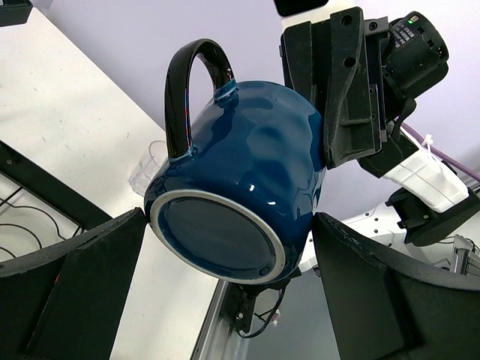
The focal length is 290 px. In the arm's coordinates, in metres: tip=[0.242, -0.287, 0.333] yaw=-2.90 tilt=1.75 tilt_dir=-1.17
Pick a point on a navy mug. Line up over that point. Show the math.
Navy mug: at (232, 196)
Where the gripper would land: below the image
Gap right in the image ~ -0.018 m
Gap up in the image ~ -0.021 m, ignoring height (the point only appears above the landing spot because of the viewpoint)
Image right, in the arm's axes = (cos(yaw), sin(yaw)) = (cos(-2.90), sin(-2.90)) = (-0.971, -0.239)
Image up, in the arm's axes = (-sin(yaw), cos(yaw)) = (0.239, -0.971)
Move = gap right * image right + gap up * image up = -0.018 * (-0.971, -0.239) + (-0.021) * (0.239, -0.971) = (0.012, 0.025) m
New position = tip + move = (0.242, -0.287) + (0.012, 0.025) = (0.254, -0.262) m
Distance to move = sqrt(0.012**2 + 0.025**2) = 0.028 m
Lined up before the move (within 0.02 m)? 0.028 >= 0.02, so no
